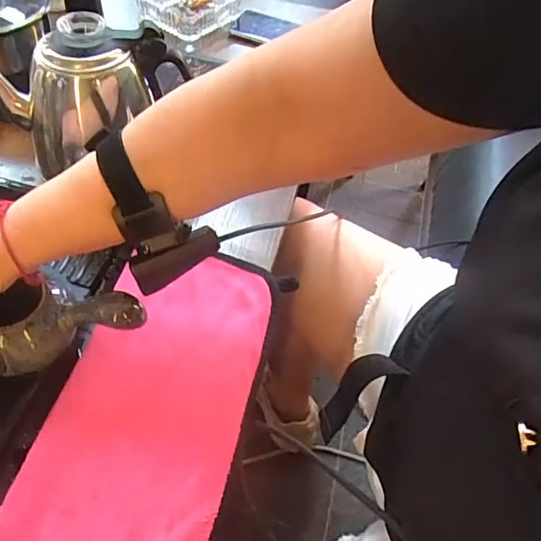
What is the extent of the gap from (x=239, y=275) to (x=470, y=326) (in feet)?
0.835

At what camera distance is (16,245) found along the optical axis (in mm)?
308

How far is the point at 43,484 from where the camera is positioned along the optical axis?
0.317m

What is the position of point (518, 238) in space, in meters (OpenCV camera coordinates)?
(0.095, -0.013, 0.197)

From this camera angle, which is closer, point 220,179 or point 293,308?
point 220,179

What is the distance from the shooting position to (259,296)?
43.5 centimetres

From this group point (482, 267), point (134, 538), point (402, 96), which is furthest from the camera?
point (134, 538)

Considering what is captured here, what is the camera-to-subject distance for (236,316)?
0.421 meters

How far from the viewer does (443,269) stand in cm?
57.3

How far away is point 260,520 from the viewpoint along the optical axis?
83.0cm

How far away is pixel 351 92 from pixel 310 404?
70.1 centimetres

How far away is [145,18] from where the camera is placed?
0.693m

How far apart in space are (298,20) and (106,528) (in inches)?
30.91

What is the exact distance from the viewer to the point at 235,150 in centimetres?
29.9

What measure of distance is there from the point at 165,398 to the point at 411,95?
26.4cm

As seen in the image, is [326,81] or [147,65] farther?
[147,65]

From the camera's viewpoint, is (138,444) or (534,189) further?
(138,444)

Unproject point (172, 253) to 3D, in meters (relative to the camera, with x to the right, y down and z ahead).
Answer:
(-0.073, -0.013, 0.353)

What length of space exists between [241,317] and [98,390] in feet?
0.435

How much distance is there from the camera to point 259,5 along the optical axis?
77.3 centimetres

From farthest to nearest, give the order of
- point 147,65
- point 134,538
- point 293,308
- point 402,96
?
point 293,308 → point 147,65 → point 134,538 → point 402,96

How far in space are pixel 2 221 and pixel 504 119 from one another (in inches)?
11.92

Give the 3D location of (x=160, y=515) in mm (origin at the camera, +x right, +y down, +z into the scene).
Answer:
(-75, 164, 320)
